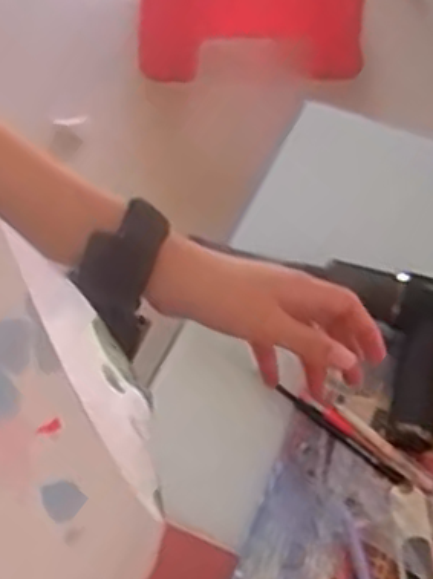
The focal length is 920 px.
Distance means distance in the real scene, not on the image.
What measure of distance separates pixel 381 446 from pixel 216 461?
0.16 m

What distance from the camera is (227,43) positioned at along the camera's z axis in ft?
5.34

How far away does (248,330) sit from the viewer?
0.49 meters

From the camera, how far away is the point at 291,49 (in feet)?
5.25

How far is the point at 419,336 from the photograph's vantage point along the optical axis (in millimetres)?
961

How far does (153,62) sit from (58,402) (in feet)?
4.92

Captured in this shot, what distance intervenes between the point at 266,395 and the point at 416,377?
15.9 cm

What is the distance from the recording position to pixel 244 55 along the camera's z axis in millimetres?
1643

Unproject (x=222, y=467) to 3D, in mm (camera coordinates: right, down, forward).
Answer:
(5, 170, 875)

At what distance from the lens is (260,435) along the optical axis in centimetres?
90.4

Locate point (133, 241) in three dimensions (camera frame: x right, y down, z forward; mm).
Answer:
(-42, -24, 465)

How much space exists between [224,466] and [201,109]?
97.8 centimetres

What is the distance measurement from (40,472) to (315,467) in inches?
26.06

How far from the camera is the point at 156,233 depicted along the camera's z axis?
47.2 centimetres

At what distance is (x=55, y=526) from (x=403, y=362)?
2.409 ft

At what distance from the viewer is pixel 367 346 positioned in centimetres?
53.4

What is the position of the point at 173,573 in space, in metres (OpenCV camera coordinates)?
(-0.039, 0.258, 0.827)

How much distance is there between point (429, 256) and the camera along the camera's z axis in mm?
1124
